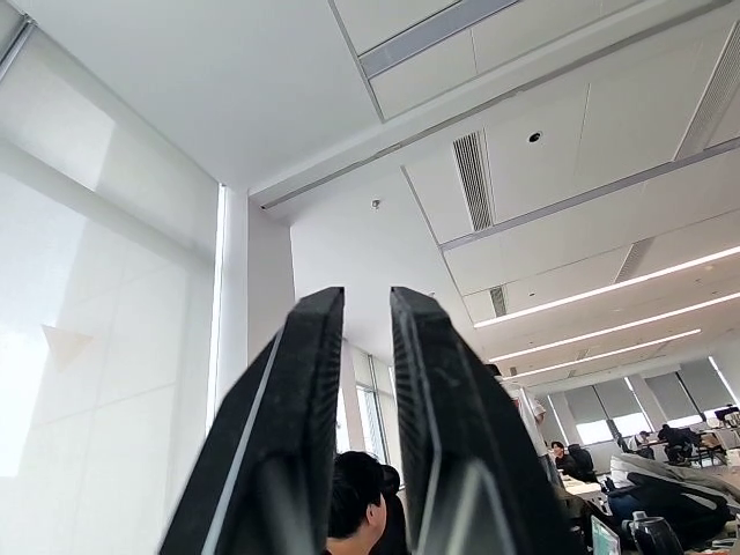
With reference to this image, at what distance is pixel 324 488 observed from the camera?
6.5 centimetres

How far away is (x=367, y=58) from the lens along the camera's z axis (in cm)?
154.5

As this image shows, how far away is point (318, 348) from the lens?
6.9cm

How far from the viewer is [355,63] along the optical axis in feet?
5.04
